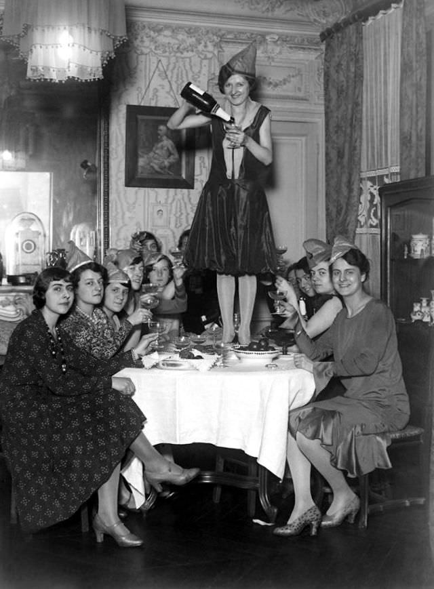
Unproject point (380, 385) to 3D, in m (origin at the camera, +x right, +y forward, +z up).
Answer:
(0.79, 3.77, -0.44)

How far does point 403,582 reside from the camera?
3078 mm

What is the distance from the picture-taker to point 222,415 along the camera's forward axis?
144 inches

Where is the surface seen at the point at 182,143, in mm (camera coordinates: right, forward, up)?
(-285, 6457, 1257)

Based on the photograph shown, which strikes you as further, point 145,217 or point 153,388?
point 145,217

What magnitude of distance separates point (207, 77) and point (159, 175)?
0.91 meters

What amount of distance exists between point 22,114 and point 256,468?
143 inches

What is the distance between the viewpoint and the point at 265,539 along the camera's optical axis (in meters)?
3.58

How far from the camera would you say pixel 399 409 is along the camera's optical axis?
3.78 metres

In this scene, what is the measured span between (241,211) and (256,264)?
323 millimetres

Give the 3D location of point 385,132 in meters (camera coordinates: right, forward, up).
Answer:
(1.24, 5.70, 1.19)

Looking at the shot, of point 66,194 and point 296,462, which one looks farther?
point 66,194

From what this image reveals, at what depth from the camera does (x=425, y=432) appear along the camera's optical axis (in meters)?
4.42

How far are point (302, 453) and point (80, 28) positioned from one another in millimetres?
2499

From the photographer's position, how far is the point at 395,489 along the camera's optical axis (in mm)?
4340

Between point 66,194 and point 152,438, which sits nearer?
point 152,438

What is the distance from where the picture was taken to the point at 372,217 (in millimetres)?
5930

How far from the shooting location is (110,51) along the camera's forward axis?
4.30m

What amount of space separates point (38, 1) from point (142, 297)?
1641 millimetres

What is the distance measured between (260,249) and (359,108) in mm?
2088

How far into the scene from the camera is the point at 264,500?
3824 millimetres
